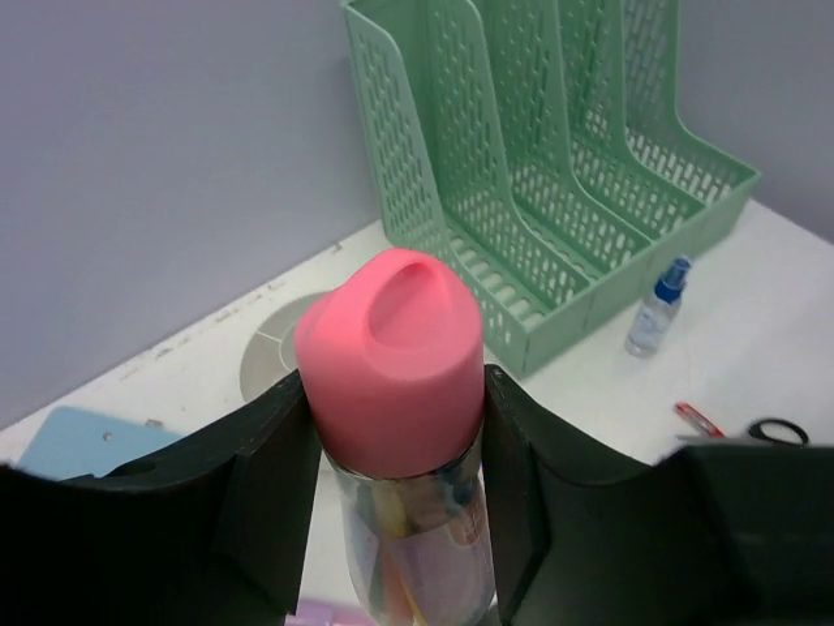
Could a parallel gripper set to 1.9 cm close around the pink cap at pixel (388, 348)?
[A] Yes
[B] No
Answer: B
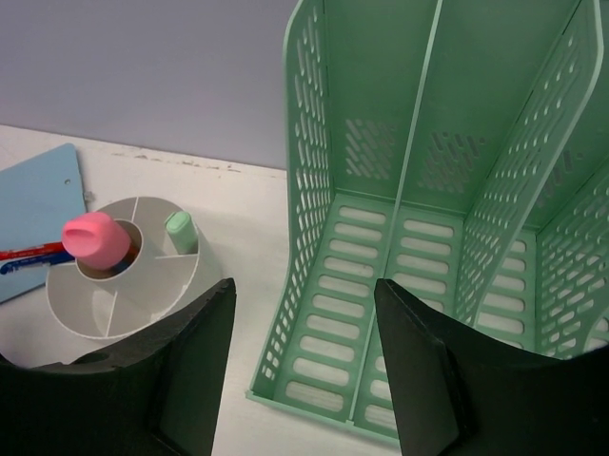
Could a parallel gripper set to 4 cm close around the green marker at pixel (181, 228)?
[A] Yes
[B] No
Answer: A
